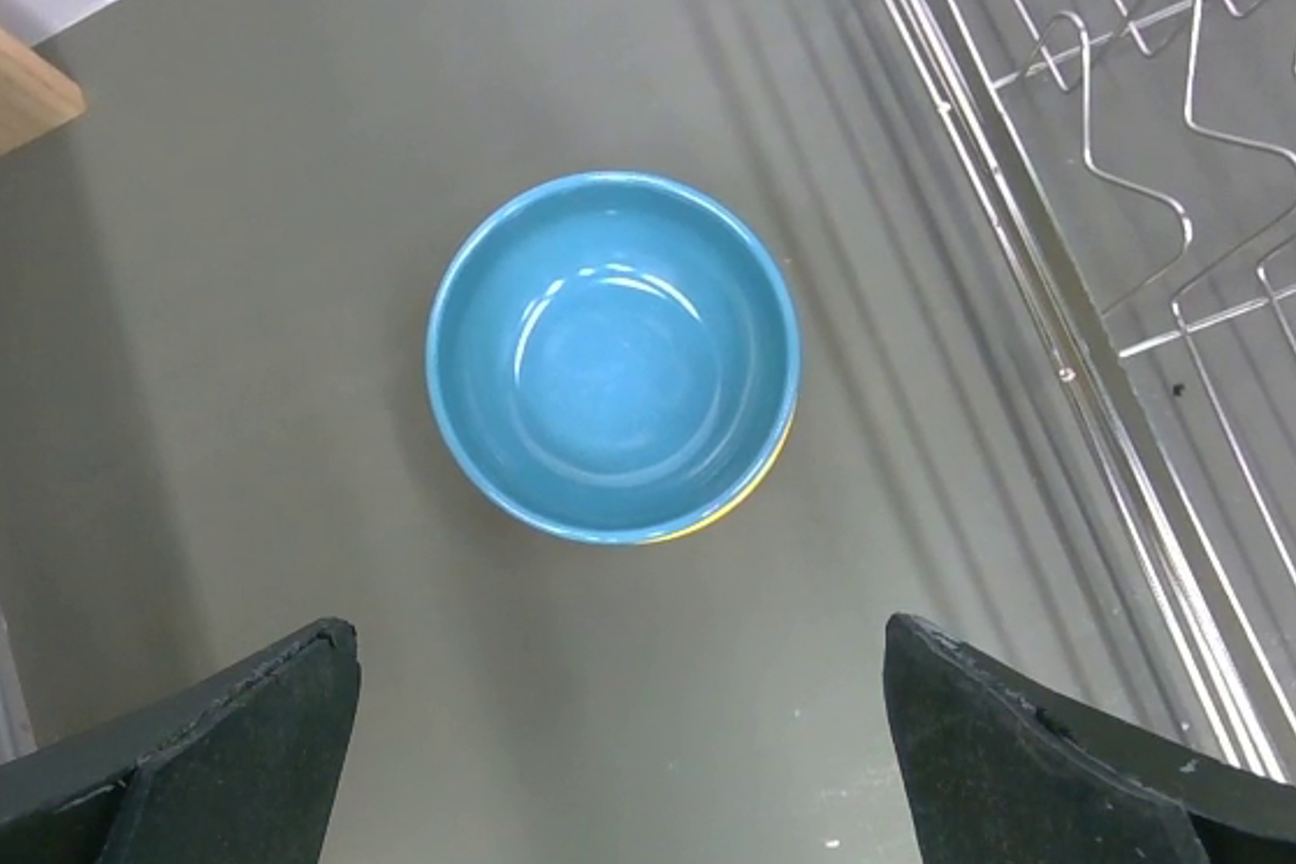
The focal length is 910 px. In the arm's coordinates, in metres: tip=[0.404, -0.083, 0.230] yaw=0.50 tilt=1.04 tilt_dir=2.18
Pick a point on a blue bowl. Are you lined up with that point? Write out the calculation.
Blue bowl: at (613, 355)
Where the gripper would land if it went straight down: (726, 655)
Error right in the image ~ -0.034 m
Error up in the image ~ 0.105 m
Image right, in the arm's axes = (cos(yaw), sin(yaw)) = (cos(0.50), sin(0.50)) = (0.878, 0.479)
Image up, in the arm's axes = (-sin(yaw), cos(yaw)) = (-0.479, 0.878)
Move = error right * image right + error up * image up = -0.034 * (0.878, 0.479) + 0.105 * (-0.479, 0.878) = (-0.080, 0.076) m
Target = tip + move = (0.404, -0.083) + (-0.080, 0.076) = (0.324, -0.007) m
Length of the move = sqrt((-0.080)**2 + 0.076**2) = 0.110 m
Lined up (within 0.02 m)? 0.110 >= 0.02, so no
